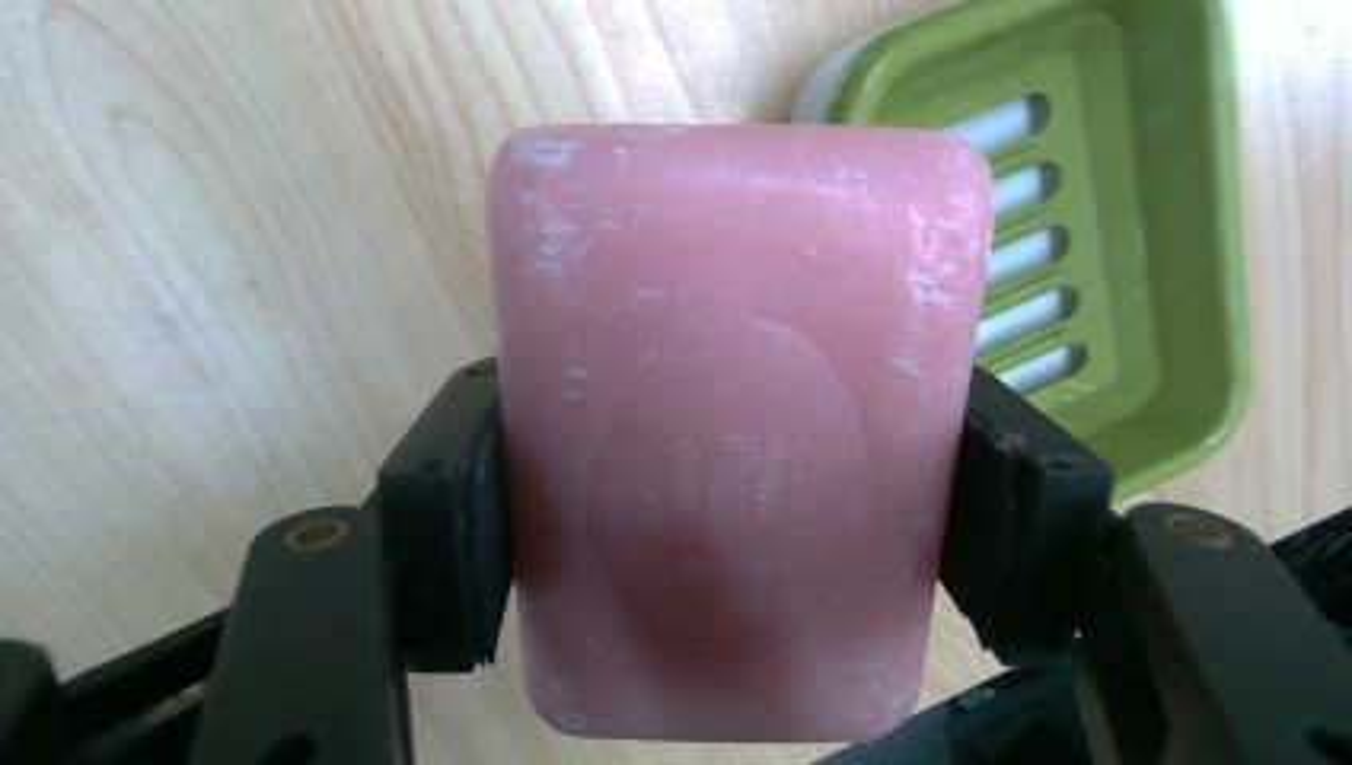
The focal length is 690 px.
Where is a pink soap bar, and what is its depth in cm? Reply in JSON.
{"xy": [738, 266], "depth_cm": 7.3}
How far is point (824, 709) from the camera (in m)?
0.090
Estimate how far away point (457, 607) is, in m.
0.073
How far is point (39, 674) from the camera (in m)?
0.054
